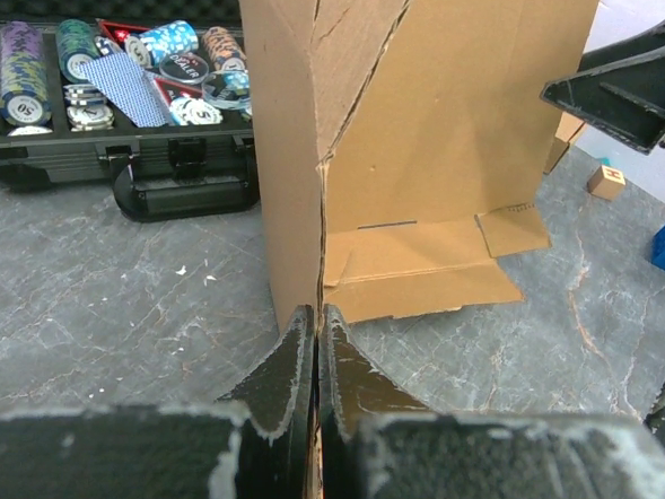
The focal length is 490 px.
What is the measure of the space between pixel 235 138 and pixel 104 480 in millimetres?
452

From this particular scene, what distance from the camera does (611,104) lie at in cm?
32.7

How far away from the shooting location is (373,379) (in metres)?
0.09

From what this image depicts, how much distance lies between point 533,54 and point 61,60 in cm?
43.1

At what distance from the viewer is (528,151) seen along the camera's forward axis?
43.1 centimetres

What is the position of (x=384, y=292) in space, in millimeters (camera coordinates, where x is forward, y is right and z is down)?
(424, 45, 38)

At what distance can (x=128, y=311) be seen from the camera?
375 mm

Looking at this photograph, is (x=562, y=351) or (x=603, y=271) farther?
(x=603, y=271)

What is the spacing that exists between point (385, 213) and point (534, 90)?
16.1 centimetres

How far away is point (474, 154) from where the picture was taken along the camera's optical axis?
431 mm

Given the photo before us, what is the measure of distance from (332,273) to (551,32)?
0.827 ft

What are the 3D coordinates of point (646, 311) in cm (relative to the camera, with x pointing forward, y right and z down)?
(51.7, 33.2, 6.5)

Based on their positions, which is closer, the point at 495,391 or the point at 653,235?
the point at 495,391

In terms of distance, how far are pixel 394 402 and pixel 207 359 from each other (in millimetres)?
310

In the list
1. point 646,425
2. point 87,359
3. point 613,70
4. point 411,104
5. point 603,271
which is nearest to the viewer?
point 613,70

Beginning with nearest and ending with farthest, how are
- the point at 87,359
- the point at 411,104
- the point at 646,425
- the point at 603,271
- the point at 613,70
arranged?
the point at 613,70 < the point at 87,359 < the point at 411,104 < the point at 646,425 < the point at 603,271

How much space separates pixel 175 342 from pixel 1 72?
0.30 m

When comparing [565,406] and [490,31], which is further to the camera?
[565,406]

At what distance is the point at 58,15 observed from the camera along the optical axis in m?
0.52

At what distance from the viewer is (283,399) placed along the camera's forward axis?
7.9 centimetres

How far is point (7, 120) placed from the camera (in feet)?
1.39

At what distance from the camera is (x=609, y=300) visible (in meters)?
0.51

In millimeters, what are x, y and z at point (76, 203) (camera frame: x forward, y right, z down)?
(433, -231, -41)
